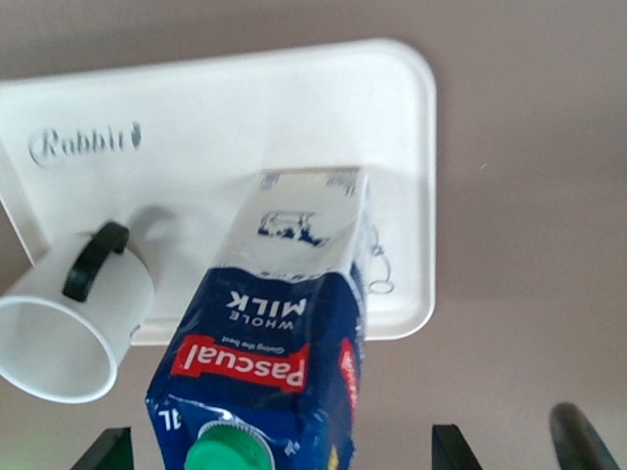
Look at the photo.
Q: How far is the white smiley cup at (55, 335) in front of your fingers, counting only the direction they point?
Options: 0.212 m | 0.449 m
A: 0.212 m
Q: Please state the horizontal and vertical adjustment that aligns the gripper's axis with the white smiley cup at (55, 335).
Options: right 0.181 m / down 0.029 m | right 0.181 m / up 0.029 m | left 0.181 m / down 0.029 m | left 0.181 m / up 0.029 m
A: left 0.181 m / down 0.029 m
